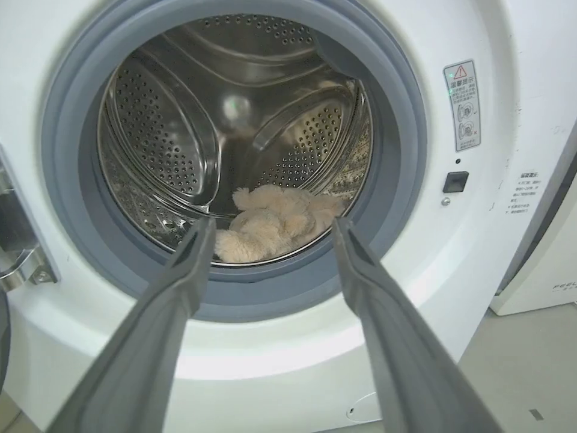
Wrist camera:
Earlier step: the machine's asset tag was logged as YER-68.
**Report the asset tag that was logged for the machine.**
The machine's asset tag was logged as YER-68.

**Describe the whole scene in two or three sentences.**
A white front-loading washing machine stands open, showing a shiny perforated metal drum with a fluffy cream-coloured item lying at the bottom. Two dark gripper fingers reach in from the lower edge of the picture towards the opening. A pale floor and part of another white object are visible at the right.

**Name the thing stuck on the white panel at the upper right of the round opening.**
A warning label

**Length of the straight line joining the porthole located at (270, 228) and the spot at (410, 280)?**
The distance is about 0.228 metres.

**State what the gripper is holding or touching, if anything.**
The gripper isn't holding anything; its fingers are apart with nothing between them.

